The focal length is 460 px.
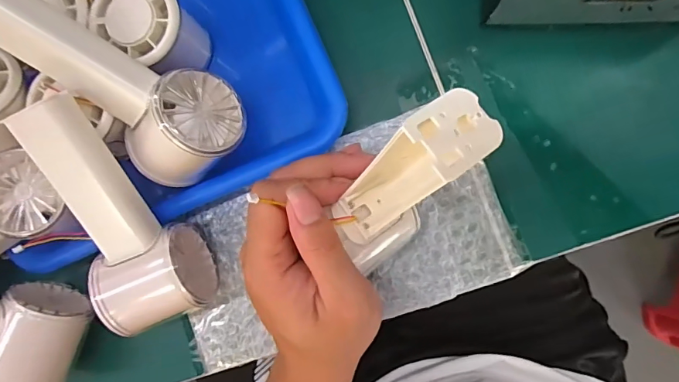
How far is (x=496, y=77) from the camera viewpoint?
0.977ft

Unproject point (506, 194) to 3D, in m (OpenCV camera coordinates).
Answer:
(0.107, 0.002, 0.295)

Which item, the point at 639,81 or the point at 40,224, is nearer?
the point at 40,224

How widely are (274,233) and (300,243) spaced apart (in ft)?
0.050

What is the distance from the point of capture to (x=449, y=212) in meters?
0.301

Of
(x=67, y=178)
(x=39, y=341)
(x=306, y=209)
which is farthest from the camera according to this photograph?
(x=39, y=341)

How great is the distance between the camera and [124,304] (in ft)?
0.902

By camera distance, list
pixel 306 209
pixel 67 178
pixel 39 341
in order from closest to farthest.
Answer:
1. pixel 306 209
2. pixel 67 178
3. pixel 39 341

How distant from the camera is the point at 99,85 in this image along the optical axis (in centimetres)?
24.8

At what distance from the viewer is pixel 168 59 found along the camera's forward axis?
273mm

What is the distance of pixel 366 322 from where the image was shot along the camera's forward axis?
0.233m

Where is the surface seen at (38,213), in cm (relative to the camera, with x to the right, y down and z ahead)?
(-18.3, 1.4, 27.0)

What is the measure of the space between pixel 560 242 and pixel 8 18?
1.105ft

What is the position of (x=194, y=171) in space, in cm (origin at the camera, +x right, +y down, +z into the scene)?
(-8.9, -1.2, 27.7)

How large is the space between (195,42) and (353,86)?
11.1 cm

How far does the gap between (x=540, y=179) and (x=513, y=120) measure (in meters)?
0.042

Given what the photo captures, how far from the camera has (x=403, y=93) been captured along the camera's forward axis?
30.5 centimetres

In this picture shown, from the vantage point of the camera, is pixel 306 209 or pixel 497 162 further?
pixel 497 162

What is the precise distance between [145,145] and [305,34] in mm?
121

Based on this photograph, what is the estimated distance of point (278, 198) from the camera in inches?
8.77

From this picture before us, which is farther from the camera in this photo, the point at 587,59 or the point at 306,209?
the point at 587,59

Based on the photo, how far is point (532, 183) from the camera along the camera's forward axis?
0.293 meters

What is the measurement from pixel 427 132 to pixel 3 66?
0.260 meters
